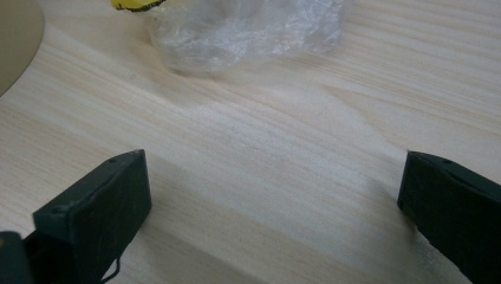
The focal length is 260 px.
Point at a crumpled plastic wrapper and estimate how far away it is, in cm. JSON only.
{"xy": [248, 32], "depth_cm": 13.3}
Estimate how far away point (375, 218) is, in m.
0.09
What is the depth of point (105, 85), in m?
0.12
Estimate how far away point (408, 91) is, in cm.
12.0
